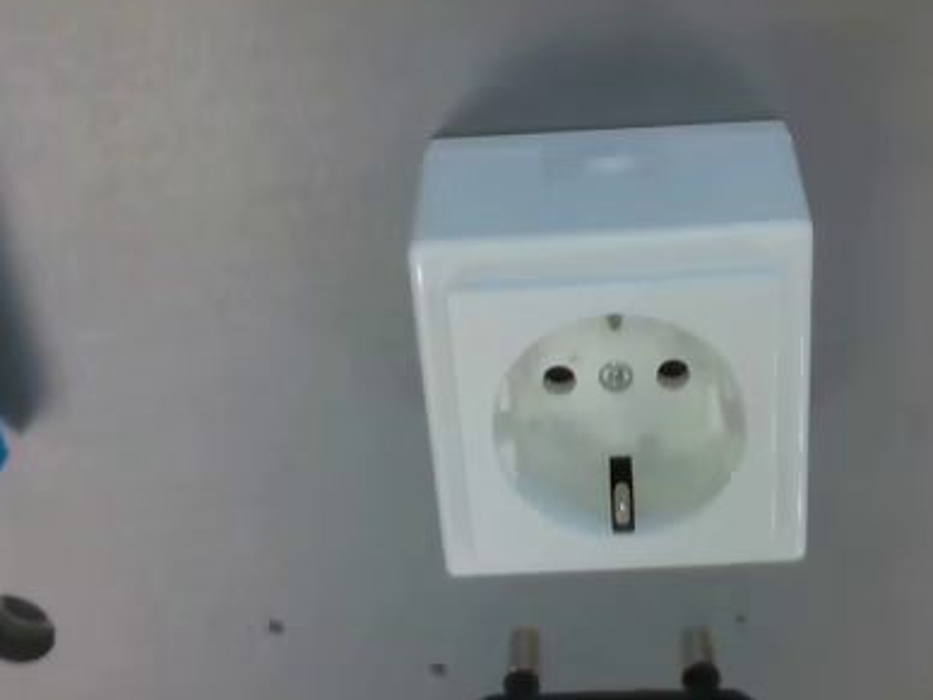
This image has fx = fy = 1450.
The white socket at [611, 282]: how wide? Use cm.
5.9 cm
